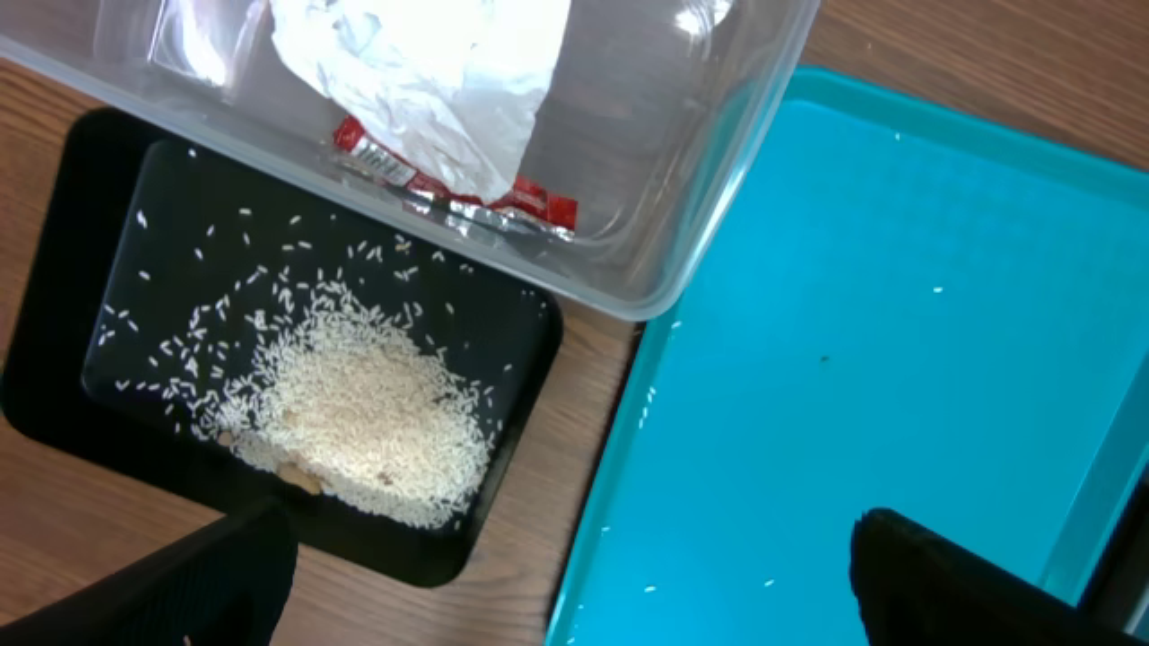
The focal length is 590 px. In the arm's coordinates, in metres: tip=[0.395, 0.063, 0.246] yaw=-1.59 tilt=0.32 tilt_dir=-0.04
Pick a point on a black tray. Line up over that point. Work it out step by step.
Black tray: at (105, 424)
Going straight down, the gripper lands at: (570, 323)
Offset right in the picture ≈ -0.280 m
Offset up in the picture ≈ -0.064 m
Picture right, in the arm's axes = (cos(yaw), sin(yaw)) = (cos(-1.59), sin(-1.59)) = (-0.019, -1.000)
Picture up, in the arm's axes = (-sin(yaw), cos(yaw)) = (1.000, -0.019)
Move = offset right * picture right + offset up * picture up = -0.280 * (-0.019, -1.000) + (-0.064) * (1.000, -0.019) = (-0.059, 0.281) m
Target = tip + move = (0.395, 0.063) + (-0.059, 0.281) = (0.336, 0.344) m
Distance to move = sqrt((-0.059)^2 + 0.281^2) = 0.287 m
Lined up before moving (within 0.02 m)? 0.287 >= 0.02, so no
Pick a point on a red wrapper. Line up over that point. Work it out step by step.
Red wrapper: at (528, 200)
Going straight down, the gripper lands at: (570, 323)
Offset right in the picture ≈ -0.022 m
Offset up in the picture ≈ 0.069 m
Picture right, in the arm's axes = (cos(yaw), sin(yaw)) = (cos(-1.59), sin(-1.59)) = (-0.019, -1.000)
Picture up, in the arm's axes = (-sin(yaw), cos(yaw)) = (1.000, -0.019)
Move = offset right * picture right + offset up * picture up = -0.022 * (-0.019, -1.000) + 0.069 * (1.000, -0.019) = (0.069, 0.021) m
Target = tip + move = (0.395, 0.063) + (0.069, 0.021) = (0.464, 0.084) m
Distance to move = sqrt(0.069^2 + 0.021^2) = 0.072 m
Lined up before moving (within 0.02 m)? 0.072 >= 0.02, so no
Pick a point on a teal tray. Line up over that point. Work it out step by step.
Teal tray: at (891, 359)
Going straight down, the gripper lands at: (570, 323)
Offset right in the picture ≈ 0.188 m
Offset up in the picture ≈ -0.017 m
Picture right, in the arm's axes = (cos(yaw), sin(yaw)) = (cos(-1.59), sin(-1.59)) = (-0.019, -1.000)
Picture up, in the arm's axes = (-sin(yaw), cos(yaw)) = (1.000, -0.019)
Move = offset right * picture right + offset up * picture up = 0.188 * (-0.019, -1.000) + (-0.017) * (1.000, -0.019) = (-0.021, -0.188) m
Target = tip + move = (0.395, 0.063) + (-0.021, -0.188) = (0.374, -0.125) m
Distance to move = sqrt((-0.021)^2 + (-0.188)^2) = 0.189 m
Lined up before moving (within 0.02 m)? 0.189 >= 0.02, so no
